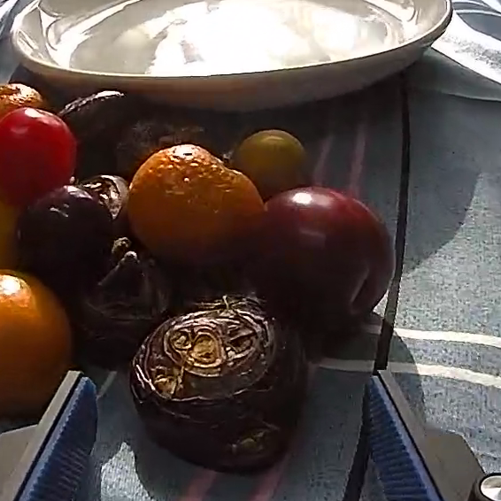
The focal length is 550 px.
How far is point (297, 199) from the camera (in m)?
0.15
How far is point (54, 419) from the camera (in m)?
0.10
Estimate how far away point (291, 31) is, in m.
0.31
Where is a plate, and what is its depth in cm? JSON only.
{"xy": [226, 26], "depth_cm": 31.9}
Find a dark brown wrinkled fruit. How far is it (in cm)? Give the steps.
Location: (220, 373)
Opposite edges: (144, 422), (305, 358)
Apparent span = √((305 - 144)² + (422 - 358)²) = 173 px
Real span ≈ 4.1 cm
Depth = focal length × real span / apparent span = 550 × 4.1 / 173 = 13.0 cm
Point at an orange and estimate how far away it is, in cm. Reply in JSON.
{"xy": [4, 337], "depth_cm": 12.3}
